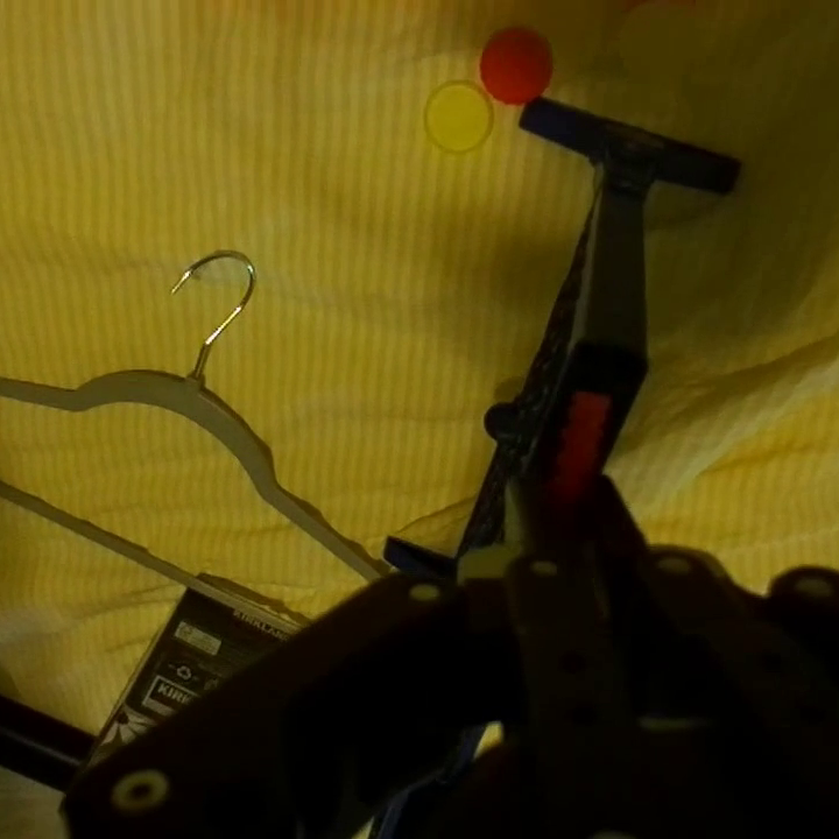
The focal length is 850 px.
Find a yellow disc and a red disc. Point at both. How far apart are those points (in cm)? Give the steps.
Yellow disc: at (457, 112), depth ≈ 39.0 cm
Red disc: at (514, 56), depth ≈ 37.4 cm
Gap across the image ≈ 3.1 cm
Depth gap = 39.0 - 37.4 = 1.6 cm
Total distance = sqrt(gap across the image^2 + depth gap^2) = sqrt(3.1^2 + 1.6^2) = 3.5 cm
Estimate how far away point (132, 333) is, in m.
0.471
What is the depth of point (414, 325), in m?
0.447
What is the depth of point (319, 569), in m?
0.537
